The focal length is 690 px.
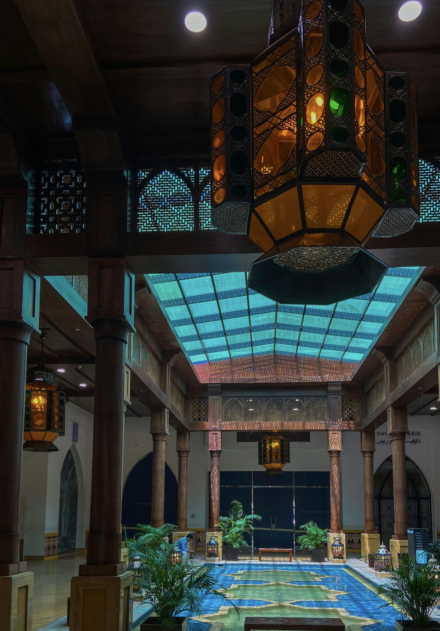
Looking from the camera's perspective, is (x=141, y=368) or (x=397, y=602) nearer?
(x=397, y=602)

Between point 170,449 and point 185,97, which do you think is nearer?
point 185,97

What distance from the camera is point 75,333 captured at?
1159 cm

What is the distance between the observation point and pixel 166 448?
81.8 feet

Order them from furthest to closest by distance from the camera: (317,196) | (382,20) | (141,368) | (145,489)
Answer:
(145,489) > (141,368) > (382,20) > (317,196)

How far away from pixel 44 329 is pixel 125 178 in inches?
205

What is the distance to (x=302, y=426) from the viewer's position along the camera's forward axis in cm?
1967

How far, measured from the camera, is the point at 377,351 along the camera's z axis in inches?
609

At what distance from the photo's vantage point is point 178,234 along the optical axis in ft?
22.5

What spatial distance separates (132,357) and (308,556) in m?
13.7

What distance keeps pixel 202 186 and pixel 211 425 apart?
13.6m

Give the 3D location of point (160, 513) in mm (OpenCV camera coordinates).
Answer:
(-1331, 4424, 15312)

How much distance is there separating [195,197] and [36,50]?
209 centimetres

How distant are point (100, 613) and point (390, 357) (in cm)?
1064

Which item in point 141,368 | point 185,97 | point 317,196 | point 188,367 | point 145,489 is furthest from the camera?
point 145,489

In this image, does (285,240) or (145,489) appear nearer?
(285,240)

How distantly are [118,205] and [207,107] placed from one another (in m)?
1.30

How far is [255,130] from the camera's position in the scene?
11.3ft

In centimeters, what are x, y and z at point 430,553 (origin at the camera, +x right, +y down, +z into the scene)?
(265, 300, 864)

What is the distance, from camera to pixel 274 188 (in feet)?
10.6

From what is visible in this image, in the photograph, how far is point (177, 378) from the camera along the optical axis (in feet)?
60.6

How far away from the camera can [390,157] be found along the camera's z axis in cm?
358

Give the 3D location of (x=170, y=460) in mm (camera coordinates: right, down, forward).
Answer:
(-1747, 5164, 24438)
